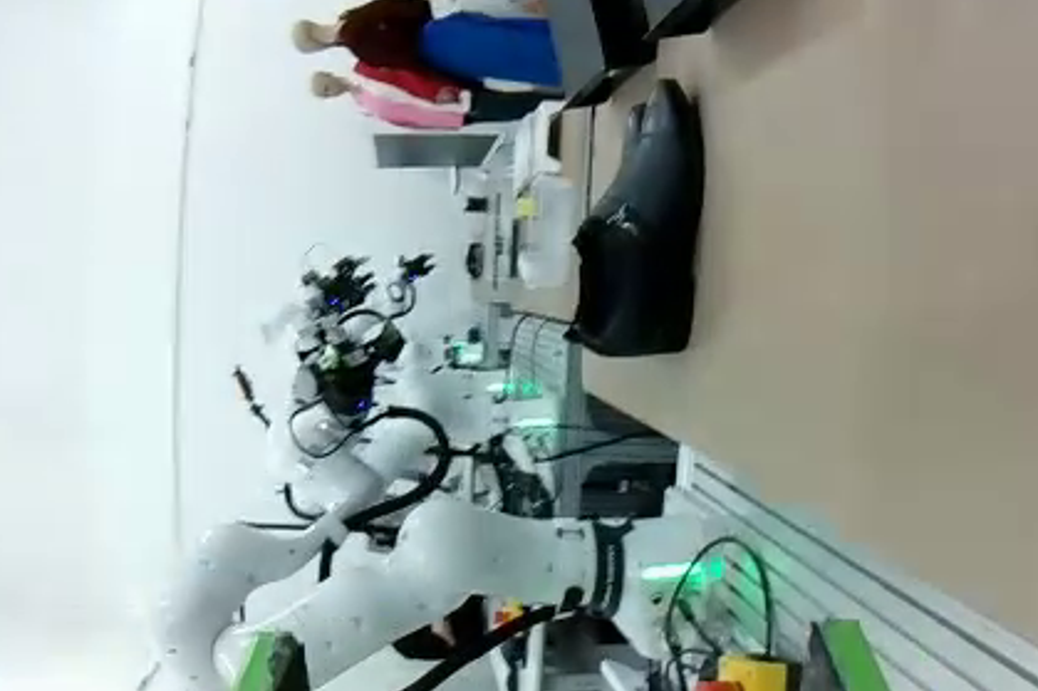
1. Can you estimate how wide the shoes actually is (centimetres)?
10.3 cm
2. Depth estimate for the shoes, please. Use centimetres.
80.5 cm
